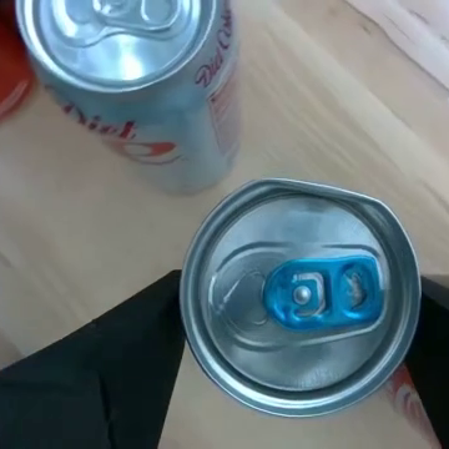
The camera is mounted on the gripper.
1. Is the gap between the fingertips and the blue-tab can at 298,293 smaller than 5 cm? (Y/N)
Y
